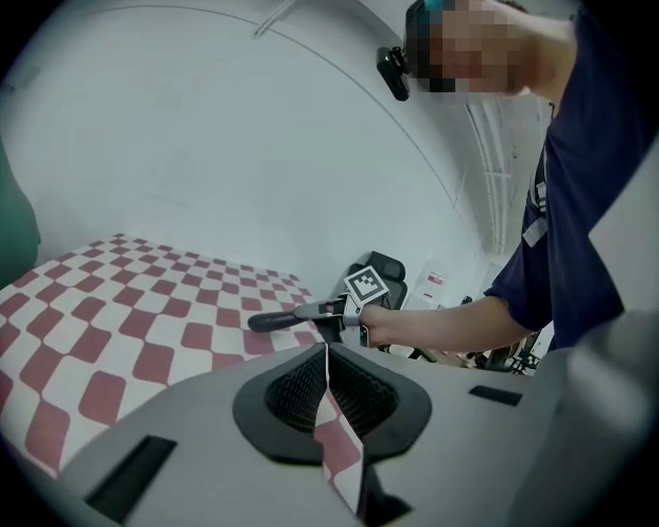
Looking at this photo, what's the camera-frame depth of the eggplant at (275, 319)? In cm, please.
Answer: Approximately 32.2 cm
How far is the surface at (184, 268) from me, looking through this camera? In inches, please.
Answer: Approximately 19.2 in
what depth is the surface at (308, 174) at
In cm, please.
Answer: Approximately 82.2 cm
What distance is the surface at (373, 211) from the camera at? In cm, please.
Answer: Approximately 112.9 cm
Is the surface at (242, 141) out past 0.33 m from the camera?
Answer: Yes
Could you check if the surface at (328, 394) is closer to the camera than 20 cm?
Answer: No
